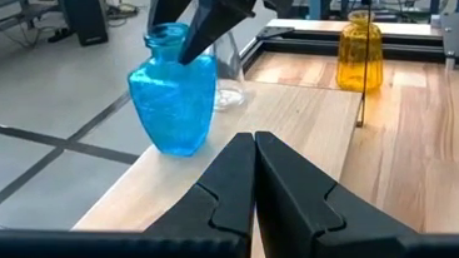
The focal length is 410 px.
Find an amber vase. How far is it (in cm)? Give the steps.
Position in the image: (360, 78)
Edge pixels: (339, 51), (382, 51)
Span in the image = 382 - 339 = 43 px
Actual span: about 5.8 cm
Distance from the camera = focal length * actual span / span in the image = 410 * 5.8 / 43 = 55.3 cm
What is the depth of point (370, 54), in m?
0.57
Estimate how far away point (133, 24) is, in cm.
382.6
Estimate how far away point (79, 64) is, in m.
3.10
